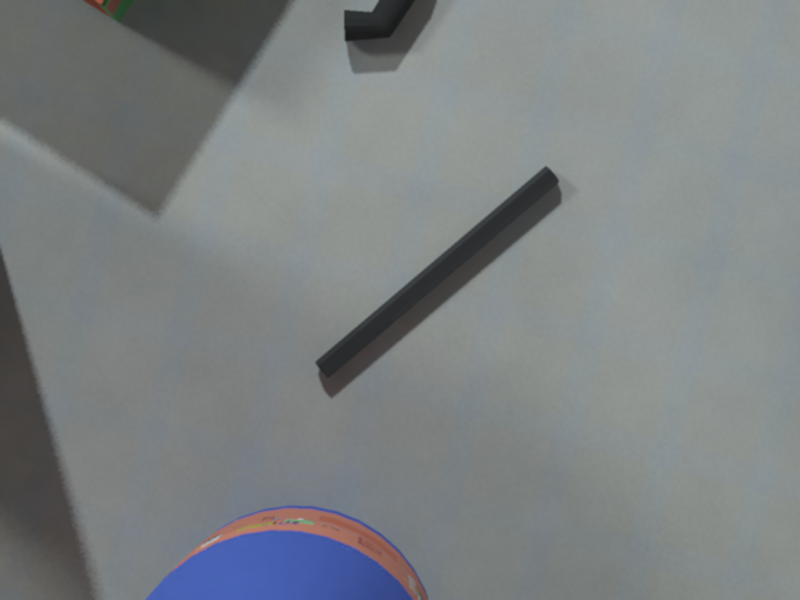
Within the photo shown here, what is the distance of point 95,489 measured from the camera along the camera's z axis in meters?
0.681

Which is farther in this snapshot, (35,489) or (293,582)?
(35,489)

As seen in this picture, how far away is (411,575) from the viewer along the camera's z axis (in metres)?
0.646

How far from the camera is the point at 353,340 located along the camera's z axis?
0.678m

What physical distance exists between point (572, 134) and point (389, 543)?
9.9 cm

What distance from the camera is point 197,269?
682mm

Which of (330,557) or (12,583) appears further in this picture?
(12,583)

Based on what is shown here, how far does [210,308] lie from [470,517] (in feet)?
0.241

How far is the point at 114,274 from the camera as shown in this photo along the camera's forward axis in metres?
0.682

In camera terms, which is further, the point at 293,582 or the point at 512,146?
the point at 512,146

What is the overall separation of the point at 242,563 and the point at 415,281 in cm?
13.0

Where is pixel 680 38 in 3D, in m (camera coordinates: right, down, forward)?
(0.062, -0.058, 0.683)

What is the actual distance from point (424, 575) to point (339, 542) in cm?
9.9

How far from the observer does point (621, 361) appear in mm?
682

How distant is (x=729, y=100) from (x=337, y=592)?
178 millimetres

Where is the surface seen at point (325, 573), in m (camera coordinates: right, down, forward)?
(-0.014, 0.050, 0.563)

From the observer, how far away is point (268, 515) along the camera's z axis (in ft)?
2.118

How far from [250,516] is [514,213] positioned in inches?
3.48

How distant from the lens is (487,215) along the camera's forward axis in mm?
680

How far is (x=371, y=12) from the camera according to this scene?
2.226 ft

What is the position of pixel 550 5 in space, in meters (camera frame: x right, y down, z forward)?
(0.033, -0.065, 0.683)
